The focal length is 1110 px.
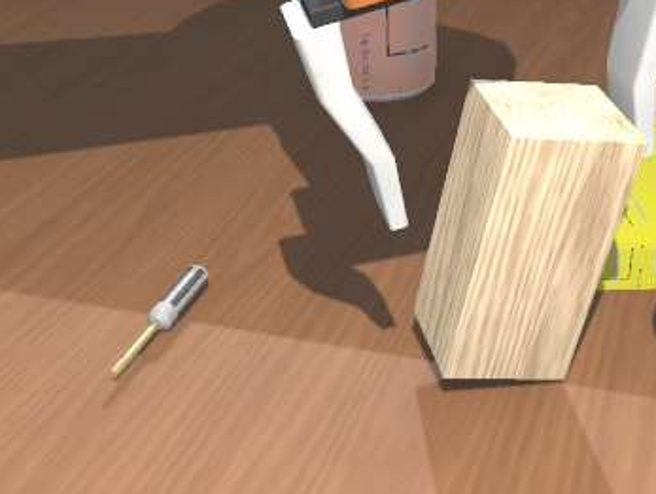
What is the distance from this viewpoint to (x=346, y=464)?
0.39m

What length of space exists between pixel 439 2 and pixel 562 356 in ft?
1.82

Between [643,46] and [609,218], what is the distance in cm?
5.9

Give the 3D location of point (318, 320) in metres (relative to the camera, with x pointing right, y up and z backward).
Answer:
(-0.004, -0.032, -0.478)

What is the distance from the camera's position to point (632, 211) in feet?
1.69

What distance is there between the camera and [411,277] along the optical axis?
510mm

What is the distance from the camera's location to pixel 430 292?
43.5 cm

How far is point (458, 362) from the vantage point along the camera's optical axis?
0.41 meters

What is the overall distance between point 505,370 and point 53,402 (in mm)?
174

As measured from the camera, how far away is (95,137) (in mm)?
682

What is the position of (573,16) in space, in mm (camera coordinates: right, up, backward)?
(187, 176, -870)

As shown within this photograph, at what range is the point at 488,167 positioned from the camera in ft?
1.25

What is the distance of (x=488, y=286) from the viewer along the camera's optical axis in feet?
1.30

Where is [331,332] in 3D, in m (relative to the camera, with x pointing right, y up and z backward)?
(0.002, -0.036, -0.470)

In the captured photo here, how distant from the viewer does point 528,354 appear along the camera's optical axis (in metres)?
0.42
